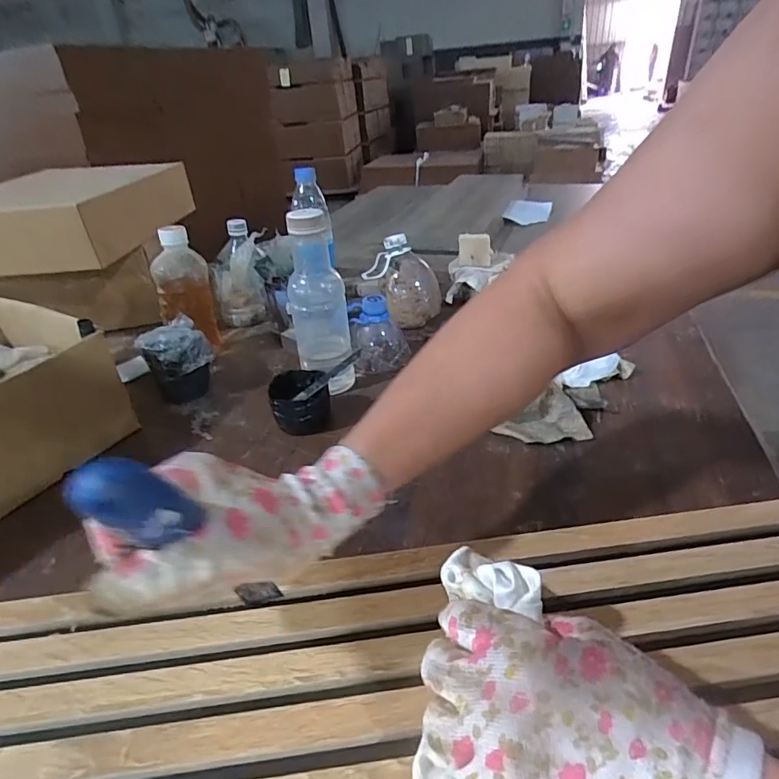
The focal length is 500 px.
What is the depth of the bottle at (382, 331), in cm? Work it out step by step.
Endpoints: (378, 294), (378, 375)
True span ≈ 10.6 cm
Apparent span = 375 - 294 = 81 px
Depth = focal length × true span / apparent span = 500 × 10.6 / 81 = 65.4 cm
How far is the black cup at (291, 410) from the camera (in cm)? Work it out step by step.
Endpoints: (299, 369), (299, 436)
True span ≈ 7.4 cm
Apparent span = 436 - 369 = 67 px
Depth = focal length × true span / apparent span = 500 × 7.4 / 67 = 55.2 cm
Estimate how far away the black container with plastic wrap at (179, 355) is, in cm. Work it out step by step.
Endpoints: (162, 325), (199, 399)
True span ≈ 10.3 cm
Apparent span = √((199 - 162)² + (399 - 325)²) = 83 px
Depth = focal length × true span / apparent span = 500 × 10.3 / 83 = 62.0 cm
